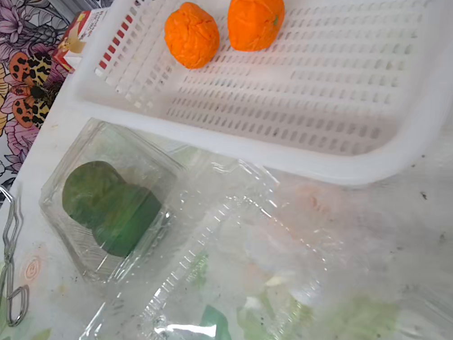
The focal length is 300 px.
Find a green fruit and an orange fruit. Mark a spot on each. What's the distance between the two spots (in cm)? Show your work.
Green fruit: at (131, 206), depth ≈ 29.4 cm
Orange fruit: at (192, 33), depth ≈ 35.6 cm
Offset in the image plane ≈ 19.4 cm
Depth offset = 35.6 - 29.4 = 6.2 cm
Total distance = √(offset in the image plane² + depth offset²) = √(19.4² + 6.2²) = 20.4 cm
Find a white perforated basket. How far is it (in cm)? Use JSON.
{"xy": [329, 106], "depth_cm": 28.3}
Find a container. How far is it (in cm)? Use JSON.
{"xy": [113, 253], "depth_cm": 30.3}
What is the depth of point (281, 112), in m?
0.307
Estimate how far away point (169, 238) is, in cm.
32.1
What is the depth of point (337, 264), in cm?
23.2
